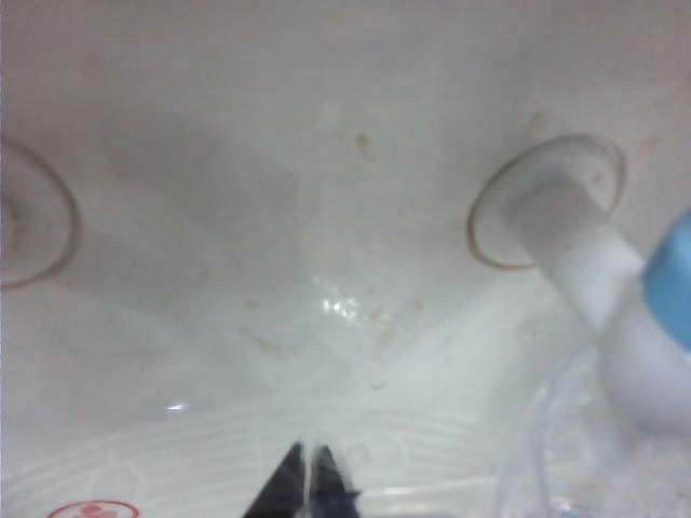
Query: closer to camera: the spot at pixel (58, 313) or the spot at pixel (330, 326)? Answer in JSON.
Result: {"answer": "spot at pixel (58, 313)"}
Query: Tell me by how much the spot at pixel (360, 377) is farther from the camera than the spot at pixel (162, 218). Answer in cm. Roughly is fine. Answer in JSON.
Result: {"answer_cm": 5}
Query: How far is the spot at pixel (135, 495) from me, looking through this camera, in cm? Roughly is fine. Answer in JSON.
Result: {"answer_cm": 14}
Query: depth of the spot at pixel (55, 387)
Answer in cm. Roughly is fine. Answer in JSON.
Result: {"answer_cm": 11}
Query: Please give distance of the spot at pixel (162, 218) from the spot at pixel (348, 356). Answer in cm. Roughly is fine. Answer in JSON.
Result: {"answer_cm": 6}
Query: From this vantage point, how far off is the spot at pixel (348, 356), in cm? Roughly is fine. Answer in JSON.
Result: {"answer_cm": 12}
